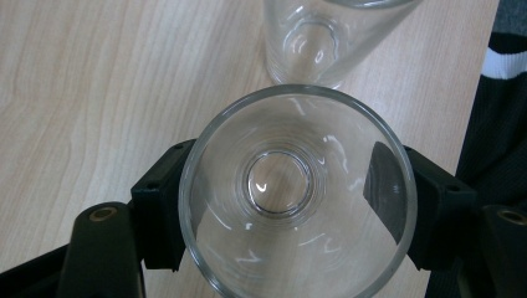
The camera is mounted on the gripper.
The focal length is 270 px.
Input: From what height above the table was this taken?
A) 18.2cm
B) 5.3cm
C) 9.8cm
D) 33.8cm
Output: A) 18.2cm
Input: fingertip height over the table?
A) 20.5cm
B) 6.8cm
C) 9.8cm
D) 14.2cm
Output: B) 6.8cm
